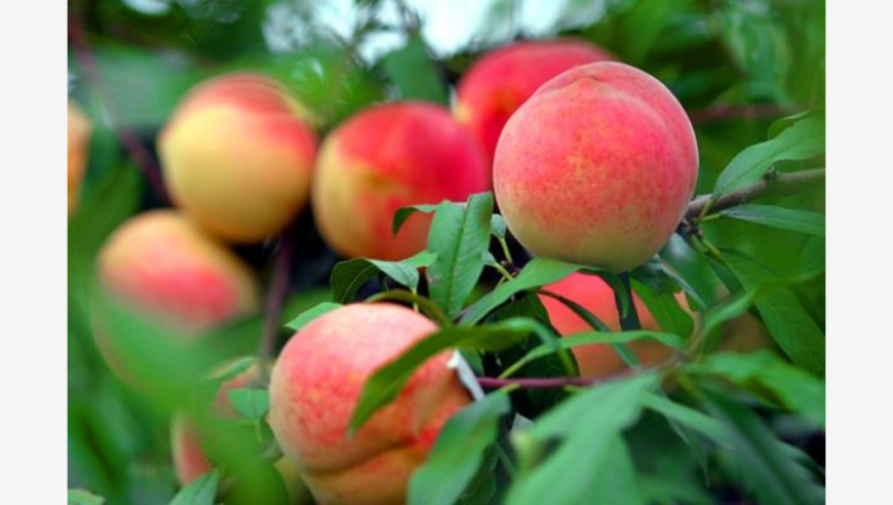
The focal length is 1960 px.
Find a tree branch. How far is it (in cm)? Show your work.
Pixel: (756, 191)
Opposite edges: (684, 215), (824, 171)
Apparent size = √((824 − 684)² + (215 − 171)²) = 147 px
Real size ≈ 6.2 cm
Depth = focal length × real size ÷ apparent size = 1960 × 6.2 ÷ 147 = 82.7 cm
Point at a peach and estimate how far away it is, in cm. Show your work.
Pixel: (597, 166)
Opposite edges: (530, 250), (661, 84)
Apparent size = √((661 − 530)² + (250 − 84)²) = 211 px
Real size ≈ 8.2 cm
Depth = focal length × real size ÷ apparent size = 1960 × 8.2 ÷ 211 = 76.2 cm
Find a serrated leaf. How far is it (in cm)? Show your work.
Pixel: (425, 351)
Opposite edges: (351, 417), (534, 320)
Apparent size = √((534 − 351)² + (417 − 320)²) = 207 px
Real size ≈ 6.8 cm
Depth = focal length × real size ÷ apparent size = 1960 × 6.8 ÷ 207 = 64.4 cm
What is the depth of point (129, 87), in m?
0.694
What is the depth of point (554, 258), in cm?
76.7
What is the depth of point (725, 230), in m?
0.896
